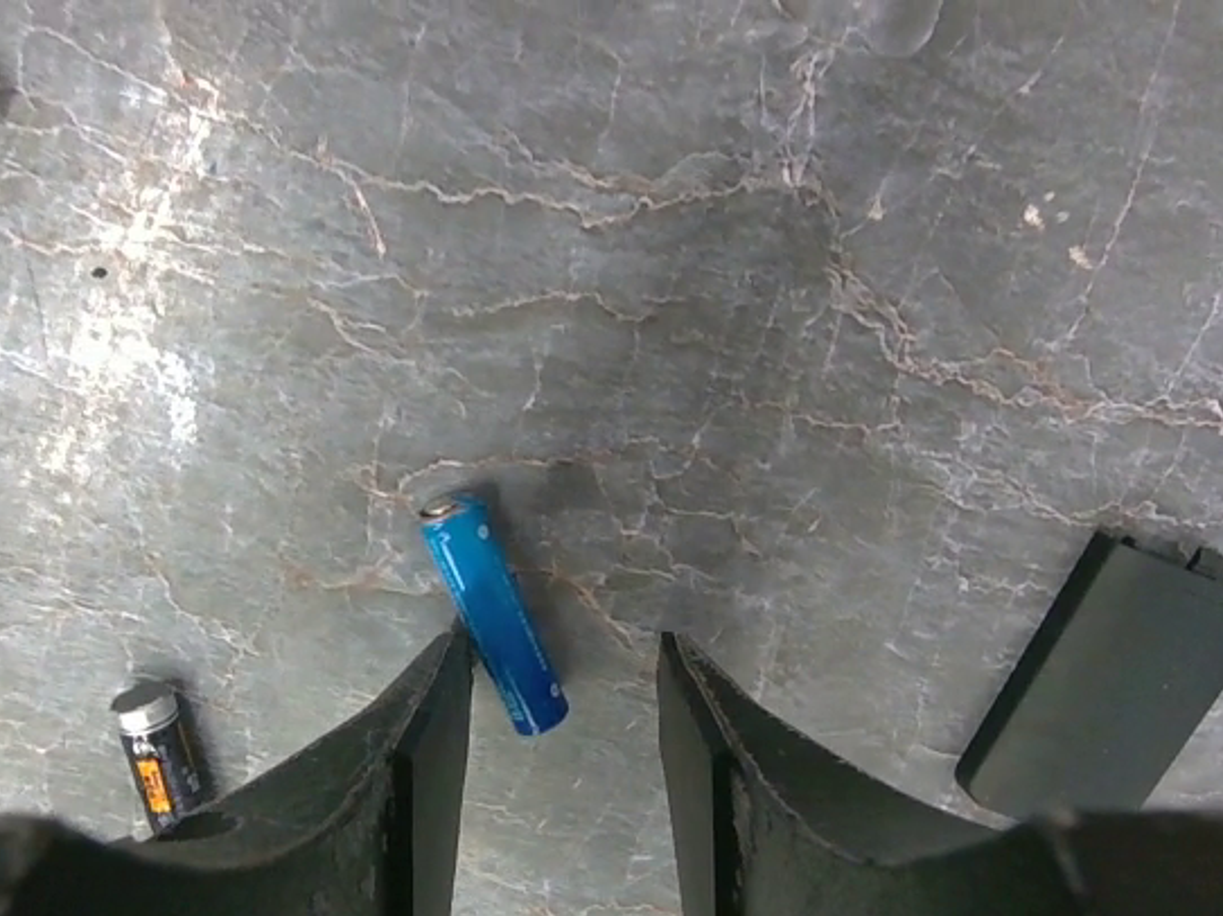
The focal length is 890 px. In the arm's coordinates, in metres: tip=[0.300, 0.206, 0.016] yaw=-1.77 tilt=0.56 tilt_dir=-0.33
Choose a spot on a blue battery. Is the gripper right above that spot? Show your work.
Blue battery: pixel (493, 612)
Spot straight below the gripper: (558, 638)
Error right in the picture ~ -0.011 m
Error up in the picture ~ 0.009 m
Picture right, in the arm's axes = (cos(yaw), sin(yaw)) = (cos(-1.77), sin(-1.77)) = (-0.198, -0.980)
Picture up, in the arm's axes = (-sin(yaw), cos(yaw)) = (0.980, -0.198)
Move = error right * picture right + error up * picture up = -0.011 * (-0.198, -0.980) + 0.009 * (0.980, -0.198) = (0.011, 0.009) m
New position = tip + move = (0.300, 0.206) + (0.011, 0.009) = (0.311, 0.215) m
Distance to move = sqrt(0.011**2 + 0.009**2) = 0.014 m
Lined up (within 0.02 m)? 0.014 < 0.02, so yes
